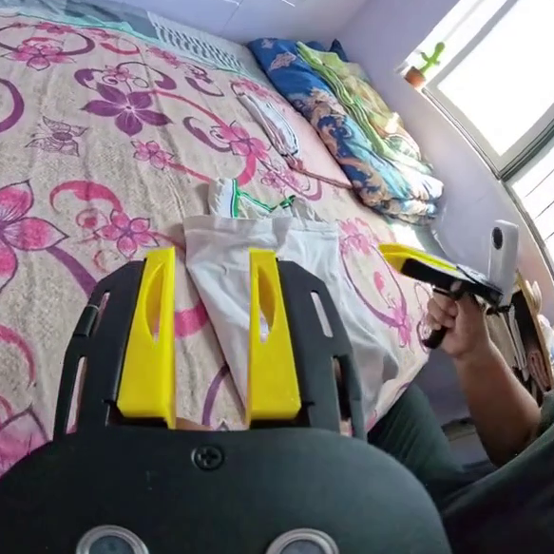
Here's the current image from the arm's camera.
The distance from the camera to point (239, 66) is 1.28 m.
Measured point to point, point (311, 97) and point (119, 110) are 1.14 m apart.
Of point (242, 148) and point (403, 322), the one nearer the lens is point (242, 148).
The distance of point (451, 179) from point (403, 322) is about 1.41 m.
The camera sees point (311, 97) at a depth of 1.25 m.
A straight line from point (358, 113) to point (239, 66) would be 0.75 m long.
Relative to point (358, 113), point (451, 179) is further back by 0.34 m.
